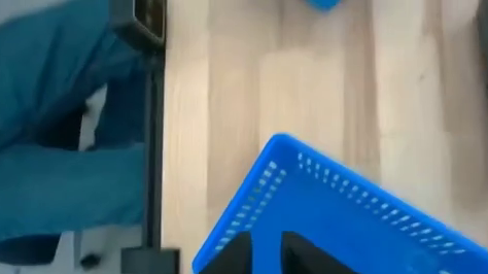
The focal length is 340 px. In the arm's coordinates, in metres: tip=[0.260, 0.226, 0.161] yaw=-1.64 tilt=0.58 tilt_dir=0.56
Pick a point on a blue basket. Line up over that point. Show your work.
Blue basket: pixel (304, 196)
Spot straight below the gripper: (322, 230)
Gap right in the image ~ -0.013 m
Gap up in the image ~ 0.026 m
Image right, in the arm's axes = (cos(yaw), sin(yaw)) = (cos(-1.64), sin(-1.64)) = (-0.069, -0.998)
Image up, in the arm's axes = (-sin(yaw), cos(yaw)) = (0.998, -0.069)
Move = gap right * image right + gap up * image up = -0.013 * (-0.069, -0.998) + 0.026 * (0.998, -0.069) = (0.027, 0.011) m
Target = tip + move = (0.260, 0.226) + (0.027, 0.011) = (0.287, 0.237) m
Distance to move = sqrt(0.027**2 + 0.011**2) = 0.029 m
Already lined up (within 0.02 m)? 0.029 >= 0.02, so no
